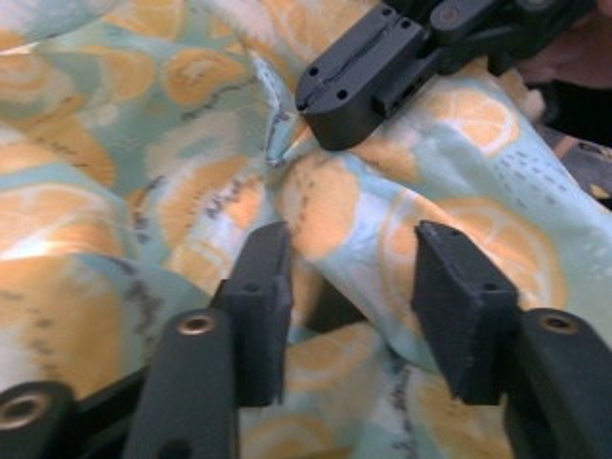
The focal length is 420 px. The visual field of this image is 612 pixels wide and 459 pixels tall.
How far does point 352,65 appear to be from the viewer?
107mm

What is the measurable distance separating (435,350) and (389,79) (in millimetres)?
71

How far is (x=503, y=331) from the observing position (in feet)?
0.230

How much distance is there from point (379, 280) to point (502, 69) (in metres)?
0.079

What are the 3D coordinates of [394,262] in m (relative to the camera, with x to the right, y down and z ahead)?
(0.024, 0.009, 0.110)

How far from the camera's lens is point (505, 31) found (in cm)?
11.6

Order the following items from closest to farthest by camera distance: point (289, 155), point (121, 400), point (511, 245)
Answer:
point (121, 400), point (511, 245), point (289, 155)

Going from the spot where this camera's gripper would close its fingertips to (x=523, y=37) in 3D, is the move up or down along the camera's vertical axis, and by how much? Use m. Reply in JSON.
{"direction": "up", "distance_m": 0.063}

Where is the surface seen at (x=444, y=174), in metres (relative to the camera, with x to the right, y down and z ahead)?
(0.042, -0.016, 0.123)

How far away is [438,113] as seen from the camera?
0.128 meters

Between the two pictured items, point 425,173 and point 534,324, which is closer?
point 534,324

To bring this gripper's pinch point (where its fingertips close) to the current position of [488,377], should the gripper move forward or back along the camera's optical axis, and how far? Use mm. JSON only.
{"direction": "back", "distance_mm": 41}

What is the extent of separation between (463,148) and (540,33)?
38mm

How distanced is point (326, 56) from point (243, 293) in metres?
0.069

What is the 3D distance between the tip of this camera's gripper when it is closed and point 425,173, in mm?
36

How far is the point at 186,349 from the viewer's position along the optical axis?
6.1 cm

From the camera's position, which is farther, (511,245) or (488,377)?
(511,245)

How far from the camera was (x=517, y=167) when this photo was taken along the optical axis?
11.8 centimetres

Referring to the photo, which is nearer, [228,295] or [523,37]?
[228,295]

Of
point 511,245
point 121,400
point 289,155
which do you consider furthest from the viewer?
point 289,155

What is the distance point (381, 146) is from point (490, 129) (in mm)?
33

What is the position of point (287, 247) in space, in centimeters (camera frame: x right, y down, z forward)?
(-0.4, 0.4, 9.4)

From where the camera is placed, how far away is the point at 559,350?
0.060m

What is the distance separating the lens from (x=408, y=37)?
0.116 metres

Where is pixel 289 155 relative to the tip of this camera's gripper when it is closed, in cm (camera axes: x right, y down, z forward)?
(-1.7, -3.2, 2.6)

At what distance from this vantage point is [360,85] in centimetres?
11.0

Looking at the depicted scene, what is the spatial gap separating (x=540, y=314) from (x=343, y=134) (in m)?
0.075
